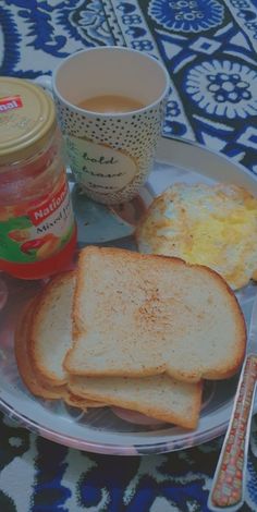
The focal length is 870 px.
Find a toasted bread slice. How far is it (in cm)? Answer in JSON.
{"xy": [154, 318], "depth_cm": 57.4}
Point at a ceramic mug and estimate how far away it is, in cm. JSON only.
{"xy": [110, 133], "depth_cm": 59.9}
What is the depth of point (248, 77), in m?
0.808
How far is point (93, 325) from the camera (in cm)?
57.4
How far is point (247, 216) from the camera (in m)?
0.643
